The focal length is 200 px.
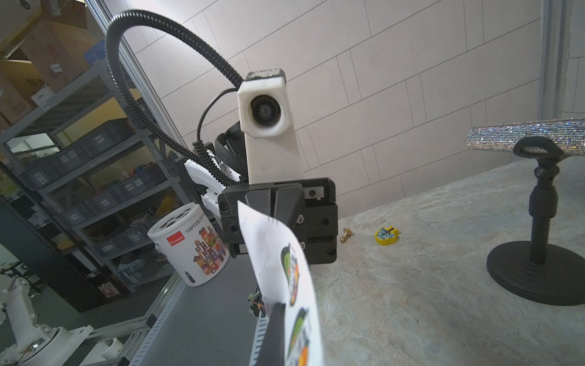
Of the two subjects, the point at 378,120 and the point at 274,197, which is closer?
the point at 274,197

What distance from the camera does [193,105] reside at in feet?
2.155

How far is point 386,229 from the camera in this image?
1.757 feet

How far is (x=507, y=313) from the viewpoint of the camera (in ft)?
1.018

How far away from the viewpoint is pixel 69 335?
0.681 metres

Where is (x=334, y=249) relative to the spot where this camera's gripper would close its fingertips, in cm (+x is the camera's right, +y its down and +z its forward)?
(4.3, -0.6, 8.3)

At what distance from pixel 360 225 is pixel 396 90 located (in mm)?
376

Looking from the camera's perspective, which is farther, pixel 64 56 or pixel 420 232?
pixel 64 56

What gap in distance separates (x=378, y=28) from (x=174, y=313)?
3.146ft

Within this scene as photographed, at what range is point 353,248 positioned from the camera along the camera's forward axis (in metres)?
0.554

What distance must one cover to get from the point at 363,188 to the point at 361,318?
1.372 feet

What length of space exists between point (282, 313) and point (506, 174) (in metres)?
0.742

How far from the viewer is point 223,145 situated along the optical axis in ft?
0.816

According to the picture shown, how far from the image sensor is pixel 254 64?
23.70 inches

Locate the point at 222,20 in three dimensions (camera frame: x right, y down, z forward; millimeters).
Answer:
(-169, -447, 565)

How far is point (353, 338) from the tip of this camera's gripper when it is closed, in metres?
0.361

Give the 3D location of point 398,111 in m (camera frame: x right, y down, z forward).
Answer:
(0.339, -0.228, 0.603)

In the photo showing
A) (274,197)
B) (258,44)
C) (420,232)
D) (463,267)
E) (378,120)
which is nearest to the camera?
(274,197)

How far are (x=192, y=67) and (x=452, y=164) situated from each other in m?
0.846

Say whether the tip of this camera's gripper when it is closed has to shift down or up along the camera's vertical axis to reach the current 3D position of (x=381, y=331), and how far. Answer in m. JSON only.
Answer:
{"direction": "down", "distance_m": 0.175}

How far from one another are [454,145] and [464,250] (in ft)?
1.142

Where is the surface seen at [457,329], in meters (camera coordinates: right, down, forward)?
(0.273, 0.196, 0.319)

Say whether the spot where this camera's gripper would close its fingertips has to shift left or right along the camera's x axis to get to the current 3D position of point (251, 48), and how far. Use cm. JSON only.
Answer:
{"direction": "left", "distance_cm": 9.3}

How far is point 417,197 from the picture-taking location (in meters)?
0.609

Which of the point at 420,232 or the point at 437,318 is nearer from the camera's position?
the point at 437,318

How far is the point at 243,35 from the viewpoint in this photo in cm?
57.6

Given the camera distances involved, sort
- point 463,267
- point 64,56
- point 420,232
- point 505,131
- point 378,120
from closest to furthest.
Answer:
point 505,131 → point 463,267 → point 420,232 → point 378,120 → point 64,56
